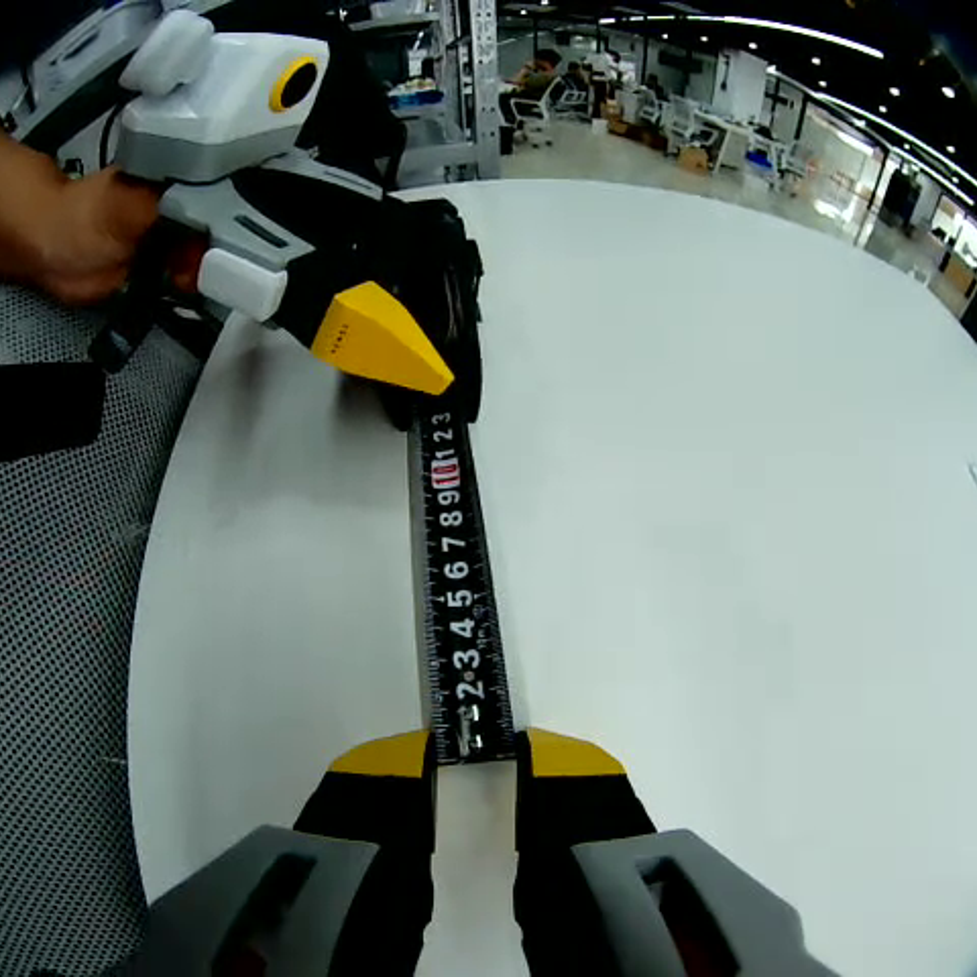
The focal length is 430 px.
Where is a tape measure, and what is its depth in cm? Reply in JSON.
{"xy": [465, 672], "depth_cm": 11.5}
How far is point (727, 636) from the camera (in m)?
0.137
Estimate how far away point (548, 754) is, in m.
0.088
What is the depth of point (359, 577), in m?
0.155
